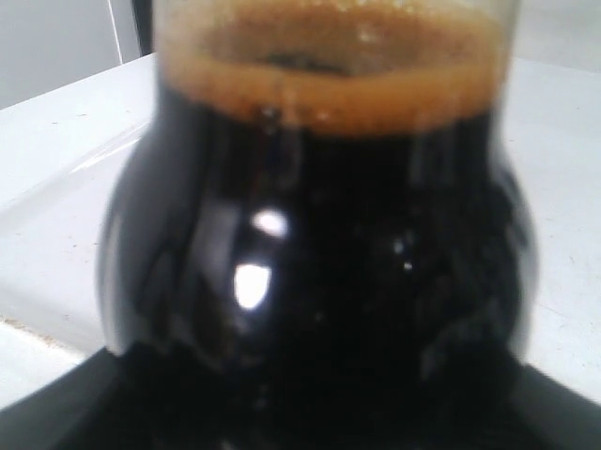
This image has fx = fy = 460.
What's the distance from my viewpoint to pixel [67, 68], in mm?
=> 567
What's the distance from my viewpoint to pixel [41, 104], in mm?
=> 474
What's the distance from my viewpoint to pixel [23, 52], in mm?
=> 539
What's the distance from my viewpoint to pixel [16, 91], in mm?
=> 549
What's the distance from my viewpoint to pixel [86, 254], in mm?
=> 305
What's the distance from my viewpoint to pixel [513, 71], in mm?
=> 567
